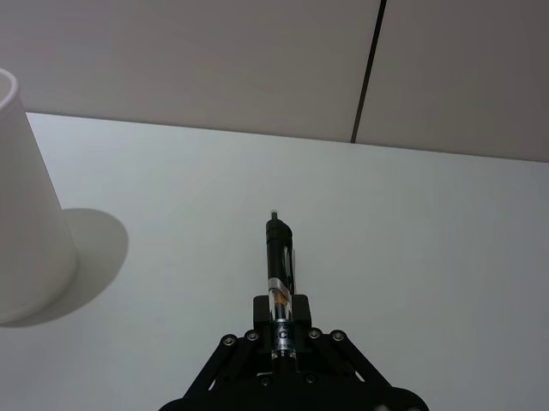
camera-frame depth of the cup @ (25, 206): 163 millimetres
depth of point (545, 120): 298 millimetres
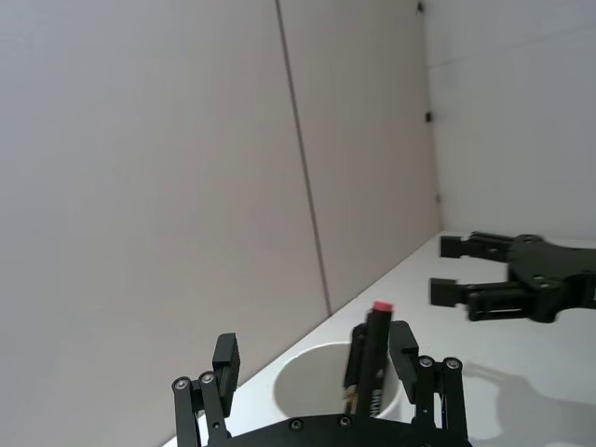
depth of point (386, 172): 648 millimetres
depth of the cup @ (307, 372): 282 millimetres
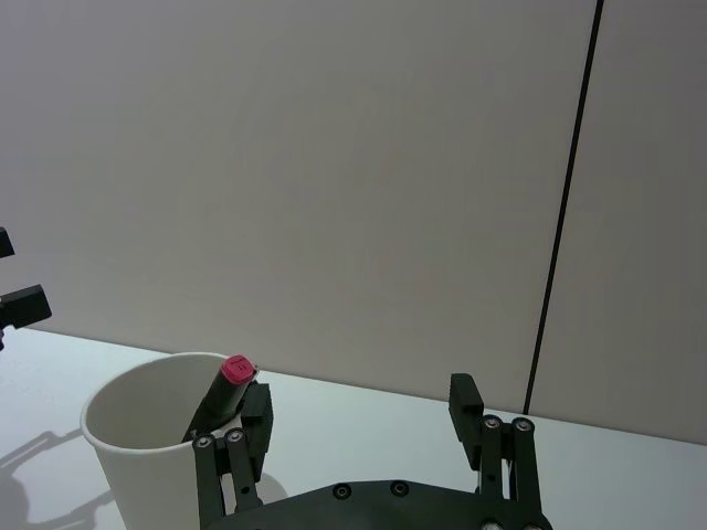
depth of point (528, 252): 352 millimetres
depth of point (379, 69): 331 millimetres
